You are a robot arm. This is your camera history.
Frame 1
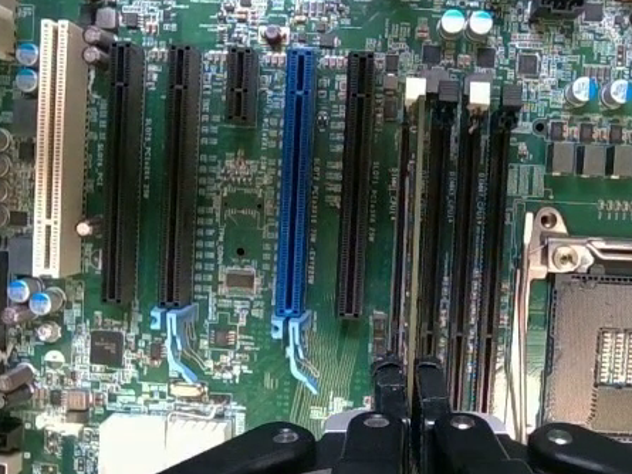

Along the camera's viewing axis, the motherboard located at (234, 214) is 7.9 inches out.
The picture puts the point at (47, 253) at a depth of 7.6 inches.
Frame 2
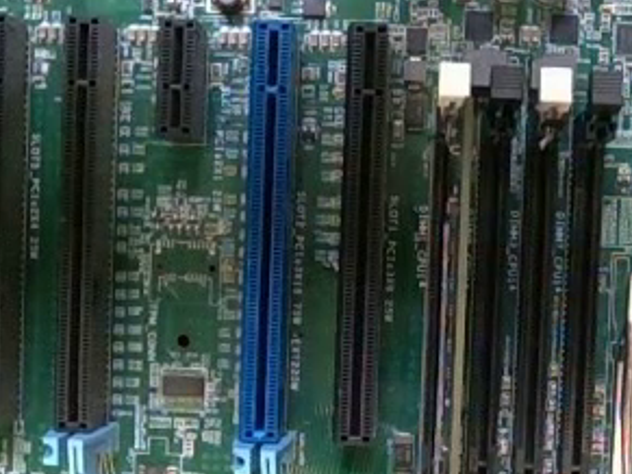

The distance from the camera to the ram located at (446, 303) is 7.4 inches.
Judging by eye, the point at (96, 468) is 7.5 inches from the camera.
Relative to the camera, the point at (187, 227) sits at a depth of 7.7 inches.
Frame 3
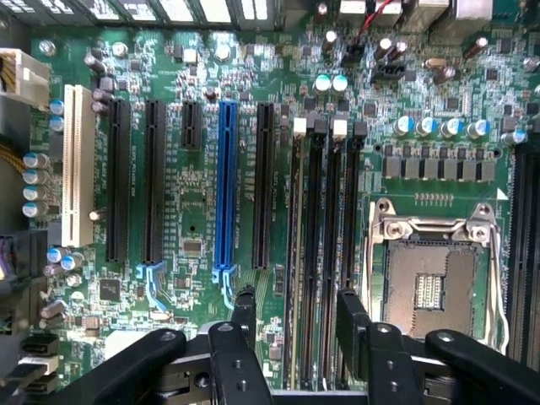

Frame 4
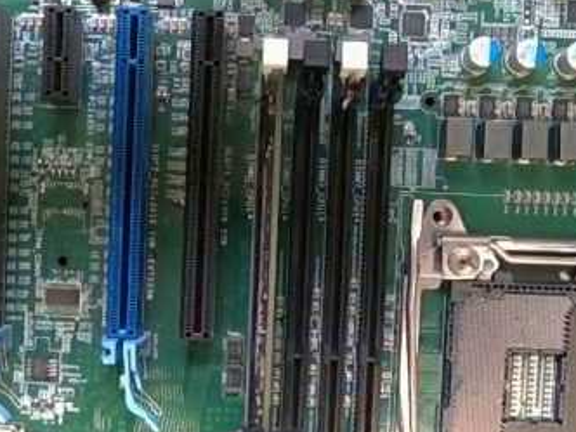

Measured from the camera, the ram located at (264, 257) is 7.6 inches away.
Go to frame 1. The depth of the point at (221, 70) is 7.8 inches.
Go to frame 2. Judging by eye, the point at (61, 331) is 7.5 inches from the camera.
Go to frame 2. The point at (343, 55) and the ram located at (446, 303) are 2.4 inches apart.
